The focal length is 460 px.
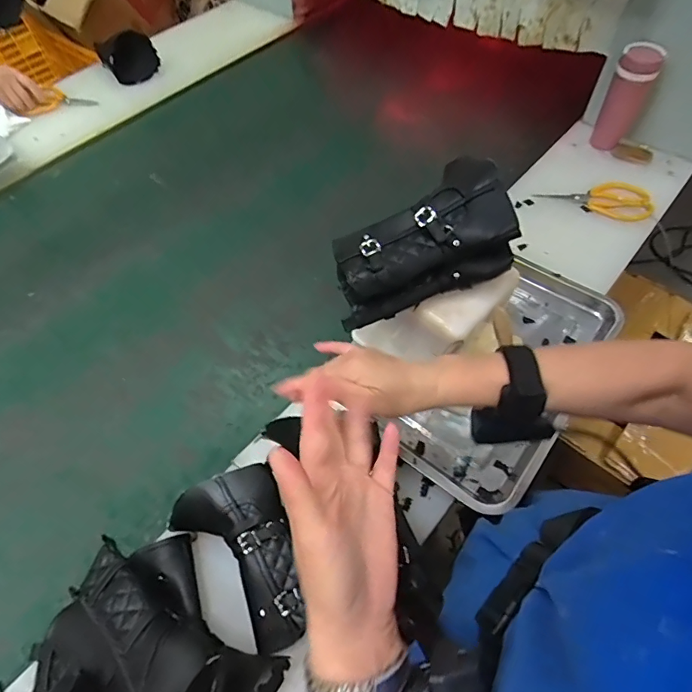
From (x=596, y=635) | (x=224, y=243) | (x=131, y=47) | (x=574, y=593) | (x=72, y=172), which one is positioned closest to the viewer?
(x=596, y=635)

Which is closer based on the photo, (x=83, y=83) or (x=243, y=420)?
(x=243, y=420)

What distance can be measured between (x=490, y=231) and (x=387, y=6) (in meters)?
0.986

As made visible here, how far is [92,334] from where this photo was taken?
0.777 meters

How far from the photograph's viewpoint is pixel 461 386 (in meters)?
0.388

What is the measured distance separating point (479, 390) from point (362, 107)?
40.97 inches

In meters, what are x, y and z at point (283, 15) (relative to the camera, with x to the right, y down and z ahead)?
(-0.183, -0.961, 1.328)

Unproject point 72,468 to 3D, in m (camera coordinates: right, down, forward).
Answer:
(-0.382, 0.171, 0.638)

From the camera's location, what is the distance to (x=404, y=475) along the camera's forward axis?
56.9cm

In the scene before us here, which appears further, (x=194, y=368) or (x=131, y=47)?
(x=131, y=47)

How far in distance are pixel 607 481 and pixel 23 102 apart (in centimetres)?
170.2

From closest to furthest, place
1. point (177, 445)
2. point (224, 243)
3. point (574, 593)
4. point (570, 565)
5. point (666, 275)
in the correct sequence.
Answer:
point (574, 593) → point (570, 565) → point (177, 445) → point (224, 243) → point (666, 275)

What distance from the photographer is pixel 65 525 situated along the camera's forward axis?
1.975 feet

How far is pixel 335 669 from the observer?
0.822 feet

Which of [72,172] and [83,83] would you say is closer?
[72,172]

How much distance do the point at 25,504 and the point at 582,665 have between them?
0.680 meters

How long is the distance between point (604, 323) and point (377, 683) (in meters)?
0.612

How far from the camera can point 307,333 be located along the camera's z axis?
752 millimetres

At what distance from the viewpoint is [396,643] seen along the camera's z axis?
268 mm

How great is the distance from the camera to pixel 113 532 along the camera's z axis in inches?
23.29

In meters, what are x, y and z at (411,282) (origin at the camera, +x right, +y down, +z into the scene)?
(0.068, -0.066, 0.472)

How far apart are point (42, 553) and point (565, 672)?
62.9 centimetres

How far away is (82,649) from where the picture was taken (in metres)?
0.411
